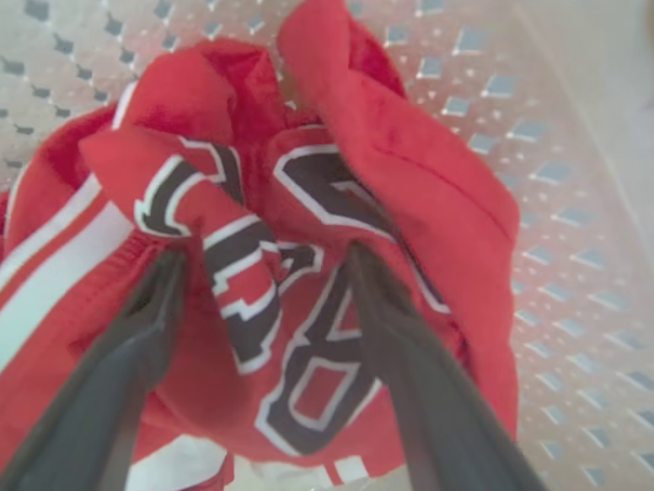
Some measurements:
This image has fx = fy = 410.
Q1. What's nearer the camera in this picture, the surface at (552, 368) or the surface at (601, 160)?
A1. Looking at the surface at (552, 368) and the surface at (601, 160), the camera sits closer to the surface at (601, 160).

Q2. What depth does the camera see the surface at (424, 210) at? Measure in meters. A rough figure will do.
A2. Looking through the camera, the surface at (424, 210) is about 0.10m away.

Q3. Which is closer: the surface at (450, 32), the surface at (616, 429)?
A3. Comparing how far the surface at (450, 32) and the surface at (616, 429) are from the camera, the nearer is the surface at (450, 32).

Q4. Given 0.16m, is the surface at (647, 116) nearer the camera than that?
A4. Yep

